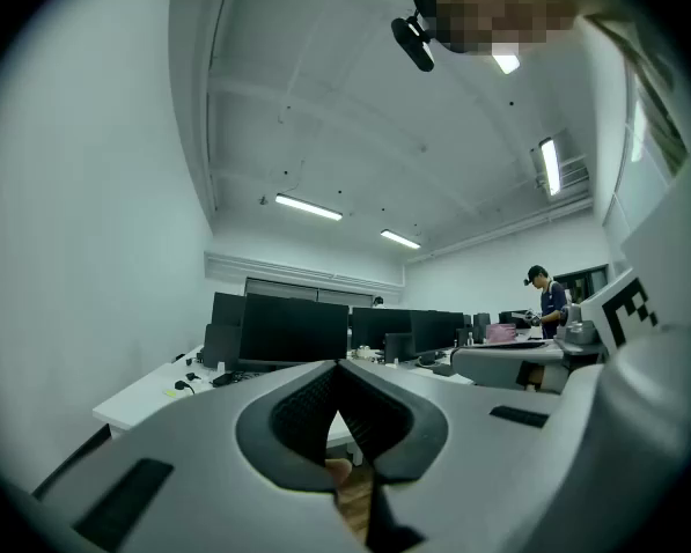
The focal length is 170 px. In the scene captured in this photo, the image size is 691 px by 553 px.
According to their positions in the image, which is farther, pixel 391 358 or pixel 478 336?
pixel 478 336

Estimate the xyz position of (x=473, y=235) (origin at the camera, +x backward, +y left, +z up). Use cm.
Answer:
(-373.6, -319.6, 101.1)

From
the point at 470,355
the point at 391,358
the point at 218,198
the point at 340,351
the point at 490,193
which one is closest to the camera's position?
the point at 470,355

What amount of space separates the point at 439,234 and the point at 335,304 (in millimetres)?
4742

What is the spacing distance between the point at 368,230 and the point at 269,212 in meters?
2.59

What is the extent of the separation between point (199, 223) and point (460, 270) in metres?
5.71

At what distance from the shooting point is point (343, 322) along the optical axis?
942 millimetres

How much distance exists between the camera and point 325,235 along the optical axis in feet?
15.03

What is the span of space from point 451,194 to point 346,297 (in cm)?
361.8

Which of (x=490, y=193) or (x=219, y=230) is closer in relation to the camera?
(x=490, y=193)

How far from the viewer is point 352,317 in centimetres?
150.7

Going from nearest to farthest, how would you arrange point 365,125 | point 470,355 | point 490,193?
point 470,355 < point 365,125 < point 490,193

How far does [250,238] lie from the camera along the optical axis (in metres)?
3.64

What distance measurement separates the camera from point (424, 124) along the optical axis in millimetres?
1789

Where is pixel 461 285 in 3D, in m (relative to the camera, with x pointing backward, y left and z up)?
(-4.037, -2.973, -0.231)

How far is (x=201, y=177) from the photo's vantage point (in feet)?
7.17

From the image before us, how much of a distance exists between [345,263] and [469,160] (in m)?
3.59

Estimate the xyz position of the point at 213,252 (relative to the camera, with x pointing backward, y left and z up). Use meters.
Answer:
(-2.930, 2.591, 0.461)

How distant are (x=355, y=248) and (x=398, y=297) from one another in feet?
7.21

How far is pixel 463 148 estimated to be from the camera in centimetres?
202.0

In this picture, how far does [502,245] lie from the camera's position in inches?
129.79

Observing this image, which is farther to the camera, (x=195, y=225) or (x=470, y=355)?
(x=195, y=225)

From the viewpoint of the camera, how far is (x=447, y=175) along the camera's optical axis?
2.60m
